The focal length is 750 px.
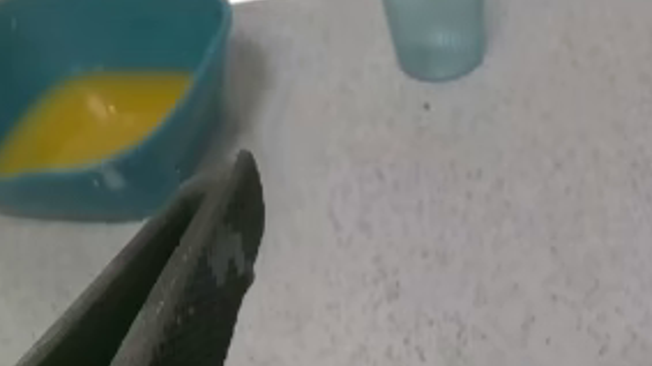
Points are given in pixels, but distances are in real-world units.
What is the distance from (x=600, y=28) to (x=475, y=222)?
9.23 inches

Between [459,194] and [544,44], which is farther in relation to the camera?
[544,44]

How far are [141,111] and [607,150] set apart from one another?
1.203 ft

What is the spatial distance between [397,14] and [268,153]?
0.457 ft

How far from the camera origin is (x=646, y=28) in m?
0.589

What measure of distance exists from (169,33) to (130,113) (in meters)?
0.071

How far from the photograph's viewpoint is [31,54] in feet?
2.112

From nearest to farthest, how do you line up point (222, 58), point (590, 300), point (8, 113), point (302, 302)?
1. point (590, 300)
2. point (302, 302)
3. point (222, 58)
4. point (8, 113)

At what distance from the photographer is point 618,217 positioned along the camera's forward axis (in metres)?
0.458

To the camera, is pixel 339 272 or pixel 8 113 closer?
pixel 339 272

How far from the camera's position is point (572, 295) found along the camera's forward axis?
1.396 ft

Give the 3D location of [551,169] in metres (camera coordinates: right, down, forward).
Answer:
(0.156, -0.010, 0.501)

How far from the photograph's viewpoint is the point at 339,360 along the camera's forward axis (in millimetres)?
432

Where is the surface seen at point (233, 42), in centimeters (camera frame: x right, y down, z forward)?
(-7.6, -12.2, 68.7)

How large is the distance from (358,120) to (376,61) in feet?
0.248

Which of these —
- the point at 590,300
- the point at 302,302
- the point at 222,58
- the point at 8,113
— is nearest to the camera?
the point at 590,300

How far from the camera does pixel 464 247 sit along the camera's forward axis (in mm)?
470

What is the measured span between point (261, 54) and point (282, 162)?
0.140 meters

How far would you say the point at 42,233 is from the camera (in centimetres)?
56.2

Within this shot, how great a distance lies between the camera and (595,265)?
0.436m

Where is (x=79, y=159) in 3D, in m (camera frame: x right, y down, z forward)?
(-0.181, -0.016, 0.612)

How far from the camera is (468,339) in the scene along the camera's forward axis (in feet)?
1.384
